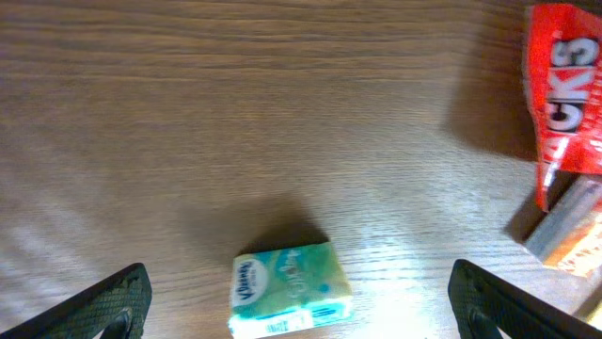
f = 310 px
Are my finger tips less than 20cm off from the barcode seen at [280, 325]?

yes

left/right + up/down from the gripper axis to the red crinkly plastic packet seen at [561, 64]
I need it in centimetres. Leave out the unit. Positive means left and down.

[-14.8, -5.1]

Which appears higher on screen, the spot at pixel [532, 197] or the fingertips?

the spot at pixel [532, 197]

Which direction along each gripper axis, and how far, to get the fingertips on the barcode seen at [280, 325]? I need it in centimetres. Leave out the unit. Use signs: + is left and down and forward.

[1.2, 9.1, 5.2]

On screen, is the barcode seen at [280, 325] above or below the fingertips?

below

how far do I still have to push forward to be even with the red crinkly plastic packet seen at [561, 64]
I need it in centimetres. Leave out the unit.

11.1

